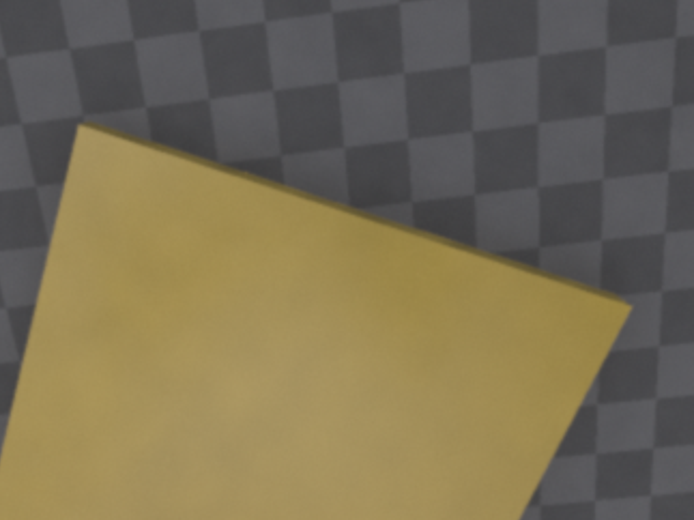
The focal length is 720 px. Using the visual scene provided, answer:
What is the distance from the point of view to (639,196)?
0.138m

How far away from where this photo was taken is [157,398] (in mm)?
134

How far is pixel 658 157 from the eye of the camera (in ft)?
0.446

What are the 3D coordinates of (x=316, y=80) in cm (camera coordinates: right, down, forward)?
(-0.6, -3.1, 12.7)

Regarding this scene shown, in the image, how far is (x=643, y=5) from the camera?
128 millimetres

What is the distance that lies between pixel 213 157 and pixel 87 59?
2.7cm

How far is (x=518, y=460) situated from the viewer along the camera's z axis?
0.144 m

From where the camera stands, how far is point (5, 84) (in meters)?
0.122

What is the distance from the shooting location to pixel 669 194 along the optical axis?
0.138 meters

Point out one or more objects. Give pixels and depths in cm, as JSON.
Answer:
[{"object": "tile", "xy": [276, 420], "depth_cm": 13.7}]

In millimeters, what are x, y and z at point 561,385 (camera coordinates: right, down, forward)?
(40, 24, 140)

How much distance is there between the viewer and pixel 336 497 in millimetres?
143
